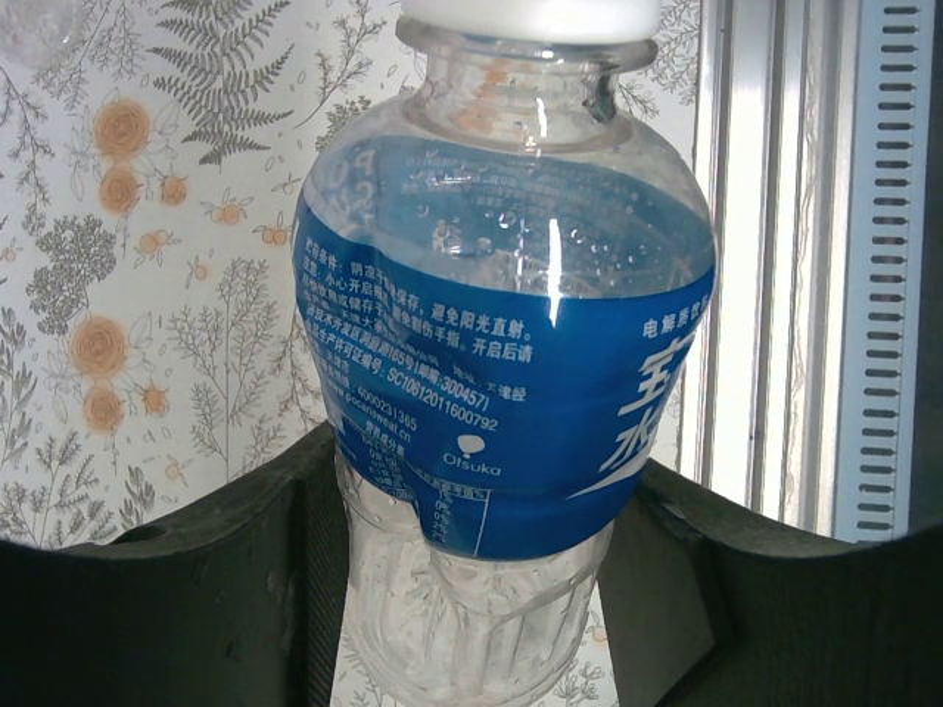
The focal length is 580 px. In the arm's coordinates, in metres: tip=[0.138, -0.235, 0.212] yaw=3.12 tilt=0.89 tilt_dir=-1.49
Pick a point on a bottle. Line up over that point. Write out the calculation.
Bottle: pixel (506, 257)
Where the gripper would land: (470, 427)
Error right in the picture ≈ 0.015 m
Error up in the picture ≈ 0.028 m
Picture right, in the arm's axes = (cos(yaw), sin(yaw)) = (cos(3.12), sin(3.12)) = (-1.000, 0.022)
Picture up, in the arm's axes = (-sin(yaw), cos(yaw)) = (-0.022, -1.000)
Move = error right · picture right + error up · picture up = 0.015 · (-1.000, 0.022) + 0.028 · (-0.022, -1.000) = (-0.016, -0.028) m
Target = tip + move = (0.138, -0.235) + (-0.016, -0.028) = (0.122, -0.263) m
Length of the move = √((-0.016)² + (-0.028)²) = 0.032 m
Lined up to begin with (within 0.02 m)? 0.032 ≥ 0.02, so no
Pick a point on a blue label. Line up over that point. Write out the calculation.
Blue label: pixel (498, 408)
Where the gripper would land: (470, 427)
Error right in the picture ≈ 0.015 m
Error up in the picture ≈ 0.011 m
Picture right, in the arm's axes = (cos(yaw), sin(yaw)) = (cos(3.12), sin(3.12)) = (-1.000, 0.022)
Picture up, in the arm's axes = (-sin(yaw), cos(yaw)) = (-0.022, -1.000)
Move = error right · picture right + error up · picture up = 0.015 · (-1.000, 0.022) + 0.011 · (-0.022, -1.000) = (-0.015, -0.011) m
Target = tip + move = (0.138, -0.235) + (-0.015, -0.011) = (0.123, -0.246) m
Length of the move = √((-0.015)² + (-0.011)²) = 0.019 m
Lined up to begin with (within 0.02 m)? 0.019 < 0.02, so yes
